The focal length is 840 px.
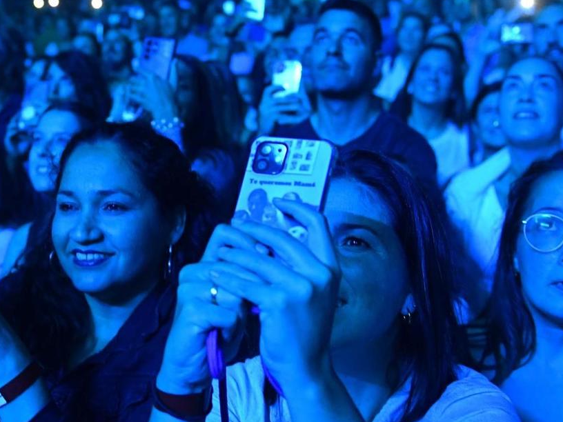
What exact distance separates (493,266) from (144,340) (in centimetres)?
151

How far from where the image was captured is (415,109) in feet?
15.9

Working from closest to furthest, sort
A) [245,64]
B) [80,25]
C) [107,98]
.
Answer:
[107,98], [245,64], [80,25]

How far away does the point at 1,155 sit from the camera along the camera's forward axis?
346cm

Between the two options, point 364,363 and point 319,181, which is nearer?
point 319,181

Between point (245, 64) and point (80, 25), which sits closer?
point (245, 64)

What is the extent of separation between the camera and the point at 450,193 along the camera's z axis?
11.5ft

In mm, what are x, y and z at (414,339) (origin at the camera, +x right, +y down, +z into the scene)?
(225, 222, 1479)

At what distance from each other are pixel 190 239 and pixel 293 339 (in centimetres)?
113

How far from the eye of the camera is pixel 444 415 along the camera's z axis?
4.50 feet

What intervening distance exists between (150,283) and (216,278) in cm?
100

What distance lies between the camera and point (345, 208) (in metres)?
1.44

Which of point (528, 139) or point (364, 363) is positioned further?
point (528, 139)

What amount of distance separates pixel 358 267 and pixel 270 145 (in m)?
0.36

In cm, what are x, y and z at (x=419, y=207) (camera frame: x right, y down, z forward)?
(24, -1, 152)

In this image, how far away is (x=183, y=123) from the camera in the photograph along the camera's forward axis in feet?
12.9

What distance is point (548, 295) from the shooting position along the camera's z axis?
1938 mm

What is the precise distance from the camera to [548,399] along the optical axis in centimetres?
189

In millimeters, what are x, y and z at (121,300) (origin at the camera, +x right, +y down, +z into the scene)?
(-370, 206, 1912)

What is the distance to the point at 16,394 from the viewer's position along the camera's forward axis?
1373mm

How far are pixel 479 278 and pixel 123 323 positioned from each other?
1450 millimetres

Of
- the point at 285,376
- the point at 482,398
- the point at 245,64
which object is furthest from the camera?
the point at 245,64

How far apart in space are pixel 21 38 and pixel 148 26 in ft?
6.73
